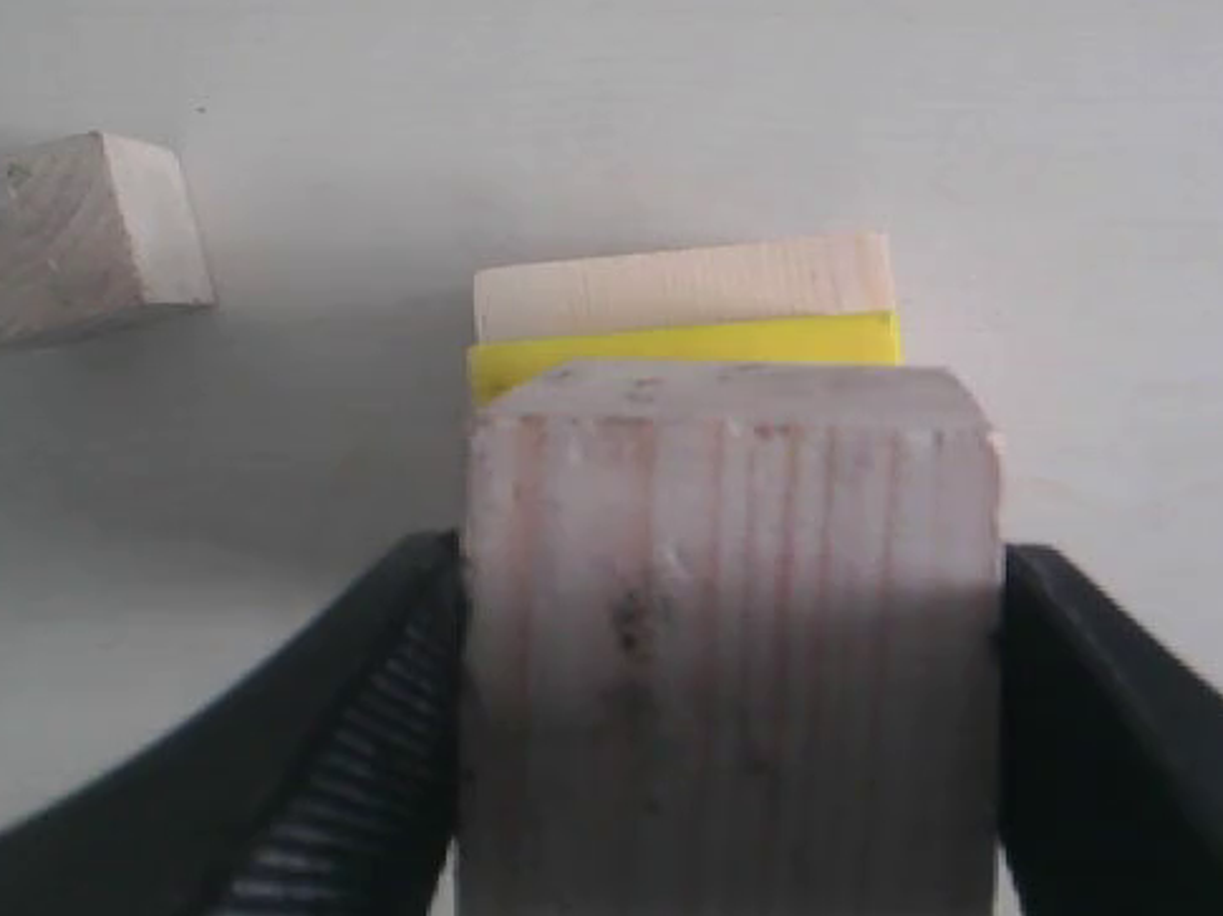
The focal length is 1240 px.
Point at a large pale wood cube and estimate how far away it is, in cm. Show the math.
Location: (737, 563)
Edge pixels: (468, 657), (995, 666)
Apparent size = sqrt((995 - 468)^2 + (666 - 657)^2) = 527 px
Real size: about 4.5 cm
Depth = focal length * real size / apparent size = 1240 * 4.5 / 527 = 10.6 cm
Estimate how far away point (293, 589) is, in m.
0.30
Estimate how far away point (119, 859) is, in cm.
6.6
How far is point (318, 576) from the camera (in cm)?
30.1
